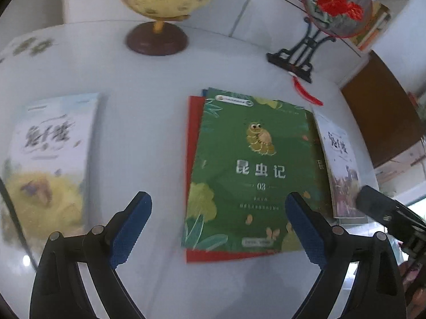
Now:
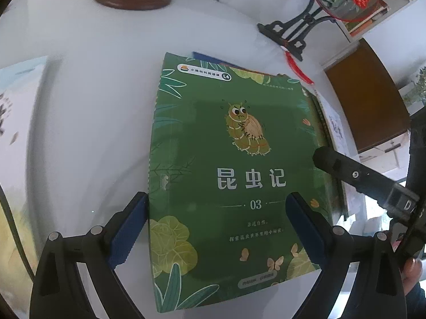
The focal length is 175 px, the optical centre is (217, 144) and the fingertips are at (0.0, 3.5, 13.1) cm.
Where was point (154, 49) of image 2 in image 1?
[180, 86]
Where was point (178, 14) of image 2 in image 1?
[196, 55]
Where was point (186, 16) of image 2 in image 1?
[201, 56]
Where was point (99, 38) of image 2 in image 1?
[135, 80]
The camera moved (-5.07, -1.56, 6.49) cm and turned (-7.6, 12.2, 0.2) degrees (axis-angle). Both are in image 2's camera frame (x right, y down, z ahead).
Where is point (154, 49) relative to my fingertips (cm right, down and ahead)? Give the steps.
Same point in image 1: (180, 86)
Lens distortion: too large to triangulate
Depth ≈ 16.5 cm
Right of the camera ≈ -7.0 cm
Down from the camera ≈ -10.6 cm
From the fingertips = (right, down, depth) − fingertips = (-7.0, -10.6, 16.5) − (0.0, 3.5, 13.1) = (-7.0, -14.1, 3.4) cm
Is that point where the fingertips would close? no
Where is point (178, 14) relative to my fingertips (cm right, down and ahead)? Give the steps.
Same point in image 1: (196, 55)
Lens distortion: too large to triangulate
Depth ≈ 21.4 cm
Right of the camera ≈ -6.1 cm
Down from the camera ≈ -20.4 cm
From the fingertips = (right, down, depth) − fingertips = (-6.1, -20.4, 21.4) − (0.0, 3.5, 13.1) = (-6.1, -23.9, 8.3) cm
Is that point where the fingertips would close? no
